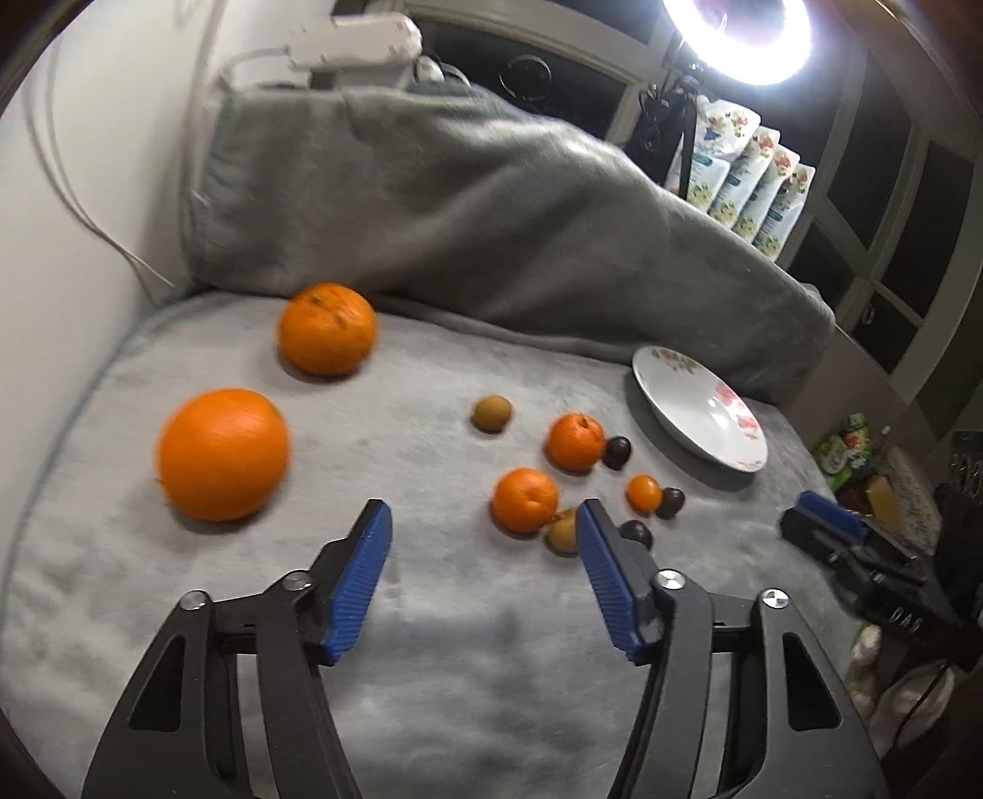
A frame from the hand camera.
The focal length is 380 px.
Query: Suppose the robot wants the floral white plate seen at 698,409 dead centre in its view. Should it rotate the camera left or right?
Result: right
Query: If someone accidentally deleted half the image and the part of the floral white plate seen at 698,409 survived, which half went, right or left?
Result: left
